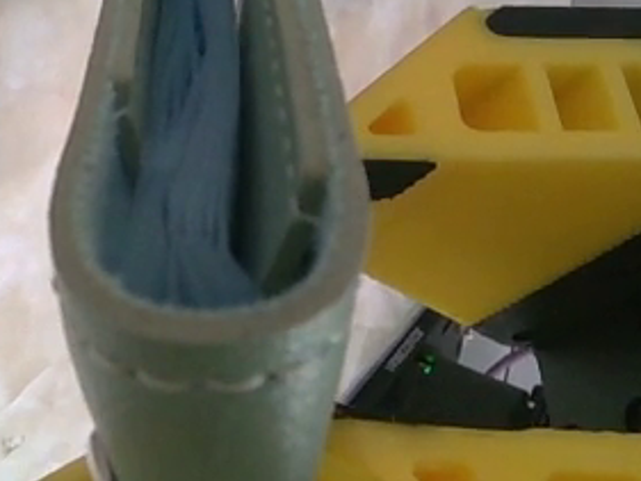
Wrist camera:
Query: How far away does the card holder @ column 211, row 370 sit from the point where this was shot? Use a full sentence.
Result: The card holder @ column 211, row 370 is at a depth of 1.6 inches.
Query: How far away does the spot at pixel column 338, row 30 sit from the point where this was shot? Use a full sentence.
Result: The spot at pixel column 338, row 30 is at a depth of 12.0 inches.
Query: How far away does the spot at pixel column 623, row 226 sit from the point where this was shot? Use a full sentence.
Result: The spot at pixel column 623, row 226 is at a depth of 5.2 inches.
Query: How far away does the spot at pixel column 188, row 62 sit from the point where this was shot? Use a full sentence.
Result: The spot at pixel column 188, row 62 is at a depth of 2.7 inches.
